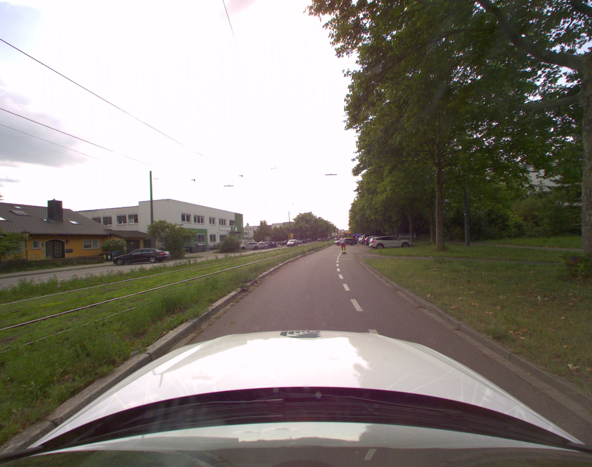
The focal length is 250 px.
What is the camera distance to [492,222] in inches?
1243

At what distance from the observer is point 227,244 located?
39993mm

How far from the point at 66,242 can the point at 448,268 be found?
3877 centimetres

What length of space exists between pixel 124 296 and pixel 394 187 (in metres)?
24.3

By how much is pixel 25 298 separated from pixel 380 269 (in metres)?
12.3

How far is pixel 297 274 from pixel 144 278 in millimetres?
7080

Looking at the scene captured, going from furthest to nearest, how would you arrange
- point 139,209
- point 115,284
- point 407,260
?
point 139,209, point 407,260, point 115,284

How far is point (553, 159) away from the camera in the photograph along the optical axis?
1135cm

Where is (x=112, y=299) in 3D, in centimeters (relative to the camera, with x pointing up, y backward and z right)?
(-182, -682, -507)

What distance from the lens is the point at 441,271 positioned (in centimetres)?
860

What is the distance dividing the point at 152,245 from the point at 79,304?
2825cm

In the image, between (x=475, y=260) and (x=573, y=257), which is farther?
(x=475, y=260)

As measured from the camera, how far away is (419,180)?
101ft

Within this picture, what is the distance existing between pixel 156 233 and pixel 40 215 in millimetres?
16604

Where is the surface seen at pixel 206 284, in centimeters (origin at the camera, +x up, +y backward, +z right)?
(-171, -827, -301)

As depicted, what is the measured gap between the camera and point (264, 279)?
9.20 m

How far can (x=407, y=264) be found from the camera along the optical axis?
10.7m

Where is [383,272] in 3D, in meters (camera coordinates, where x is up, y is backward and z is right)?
(-1.43, -9.09, 3.23)

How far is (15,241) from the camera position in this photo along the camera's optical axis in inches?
781

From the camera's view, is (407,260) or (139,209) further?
(139,209)

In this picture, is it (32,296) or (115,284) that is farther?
(115,284)

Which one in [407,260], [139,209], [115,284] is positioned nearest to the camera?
[115,284]

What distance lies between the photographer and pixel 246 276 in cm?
830
